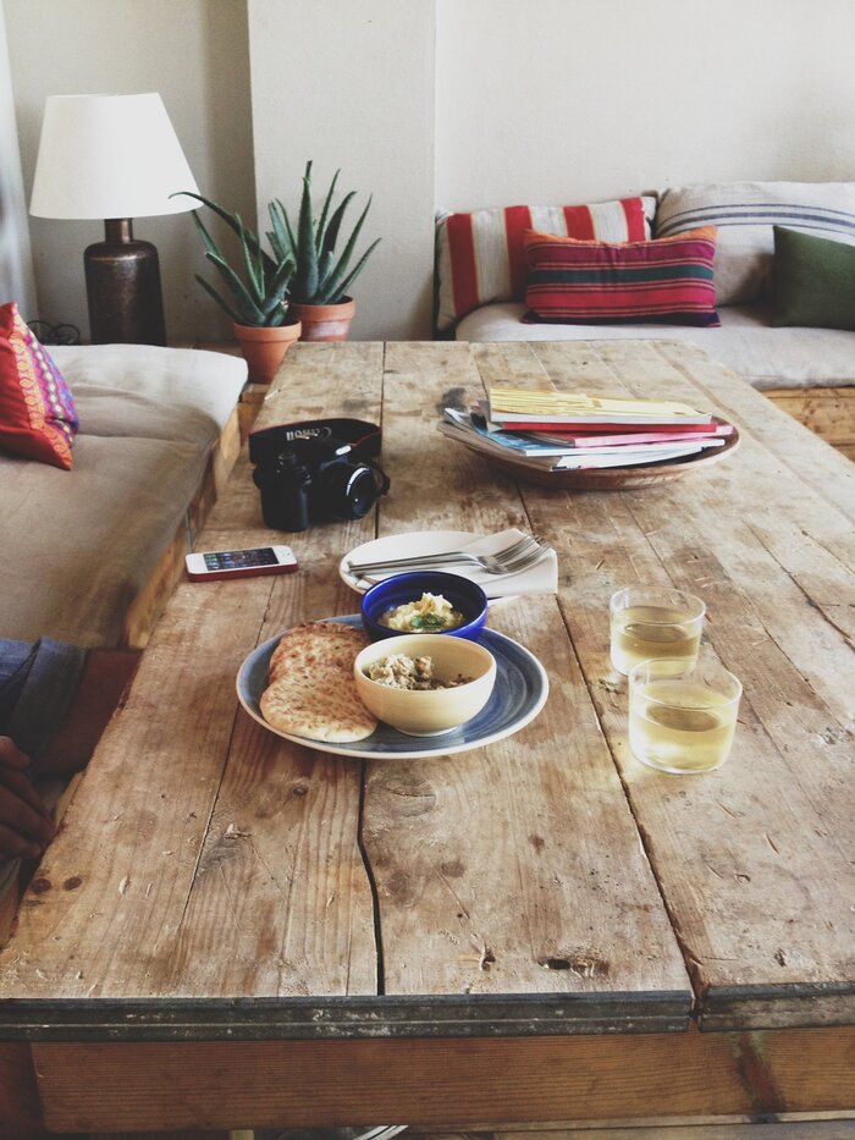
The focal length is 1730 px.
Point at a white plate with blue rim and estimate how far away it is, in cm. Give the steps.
Position in the image: (398, 745)
Edge pixels: (244, 709), (545, 701)
Apparent size = √((545 - 244)² + (709 - 701)²) = 301 px
Physical size ≈ 27.9 cm
Depth = focal length × physical size / apparent size = 1730 × 27.9 / 301 = 160.4 cm
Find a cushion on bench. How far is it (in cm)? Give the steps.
Position in the image: (502, 253)
Edge pixels: (439, 275), (654, 199)
Apparent size = √((654 - 439)² + (275 - 199)²) = 228 px
Physical size ≈ 53.9 cm
Depth = focal length × physical size / apparent size = 1730 × 53.9 / 228 = 409.0 cm
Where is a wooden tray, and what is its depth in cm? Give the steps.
Position in the image: (613, 473)
Edge pixels: (469, 449), (735, 449)
Apparent size = 735 - 469 = 266 px
Physical size ≈ 32.4 cm
Depth = focal length × physical size / apparent size = 1730 × 32.4 / 266 = 210.7 cm
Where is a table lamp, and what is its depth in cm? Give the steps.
Position in the image: (115, 192)
Edge pixels: (100, 97), (132, 343)
Apparent size = √((132 - 100)² + (343 - 97)²) = 248 px
Physical size ≈ 50.4 cm
Depth = focal length × physical size / apparent size = 1730 × 50.4 / 248 = 351.6 cm
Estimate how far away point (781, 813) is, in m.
1.50
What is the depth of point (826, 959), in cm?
137.5
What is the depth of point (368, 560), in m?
1.88
